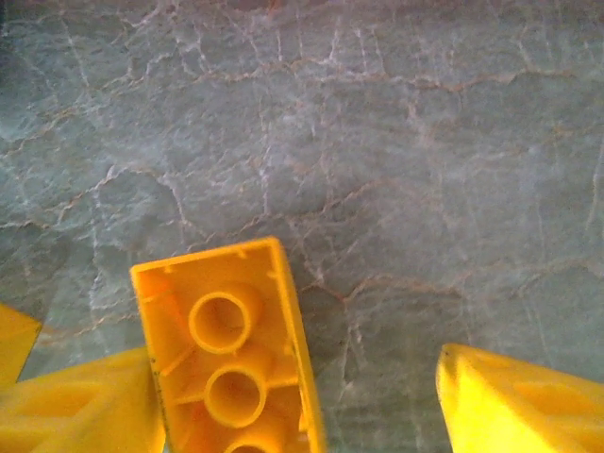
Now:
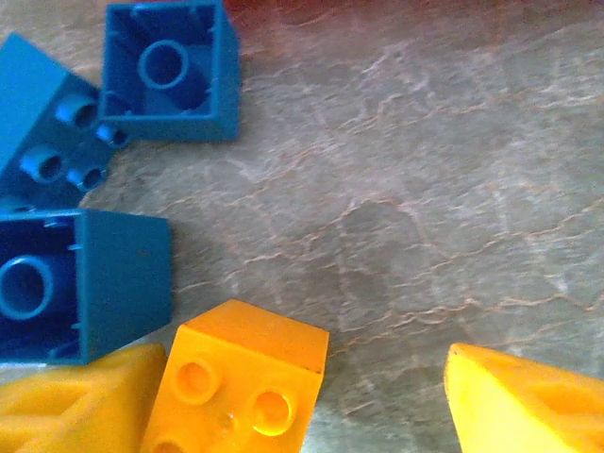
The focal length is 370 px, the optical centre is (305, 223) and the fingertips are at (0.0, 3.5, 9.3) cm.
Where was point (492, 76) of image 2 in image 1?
[268, 42]
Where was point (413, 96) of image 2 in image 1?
[184, 57]
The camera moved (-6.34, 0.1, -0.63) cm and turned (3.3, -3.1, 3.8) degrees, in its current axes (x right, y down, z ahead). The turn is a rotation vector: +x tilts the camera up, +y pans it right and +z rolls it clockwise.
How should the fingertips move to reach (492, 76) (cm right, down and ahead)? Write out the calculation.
In image 1: (268, 42)
Lens distortion: small
Corrected for the turn = (268, 42) rotated by (-3.3, 3.1, -3.8) degrees = (278, 71)
Disparity in x = 278 - 492 = -214 px
Pixels from centre = 278 - 305 = -27 px
Depth = (focal length × move right - pixels from centre × move ahead) / disparity = (370 × (-6.34) - (-27) × (-0.63)) / (-214) = (-2345.8 - 17.01) / (-214) = -2362.81 / (-214) = 11.0 cm
Right of the camera = (x - centre x) × depth / focal length = (492 - 305) × 11.0 / 370 = 5.6 cm
Down from the camera = (y - centre y) × depth / focal length = (76 - 223) × 11.0 / 370 = -4.4 cm
From the fingertips = (right, down, depth) - fingertips = (5.6, -4.4, 11.0) - (0.0, 3.5, 9.3) = (5.6, -7.9, 1.7) cm
Is that point where the fingertips would close? no
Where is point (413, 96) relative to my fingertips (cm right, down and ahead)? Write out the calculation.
In image 1: (184, 57)
Lens distortion: small
Corrected for the turn = (184, 57) rotated by (-3.3, 3.1, -3.8) degrees = (199, 92)
Disparity in x = 199 - 413 = -214 px
Pixels from centre = 199 - 305 = -106 px
Depth = (focal length × move right - pixels from centre × move ahead) / disparity = (370 × (-6.34) - (-106) × (-0.63)) / (-214) = (-2345.8 - 66.78) / (-214) = -2412.58 / (-214) = 11.3 cm
Right of the camera = (x - centre x) × depth / focal length = (413 - 305) × 11.3 / 370 = 3.3 cm
Down from the camera = (y - centre y) × depth / focal length = (96 - 223) × 11.3 / 370 = -3.9 cm
From the fingertips = (right, down, depth) - fingertips = (3.3, -3.9, 11.3) - (0.0, 3.5, 9.3) = (3.3, -7.4, 2.0) cm
Is that point where the fingertips would close? no
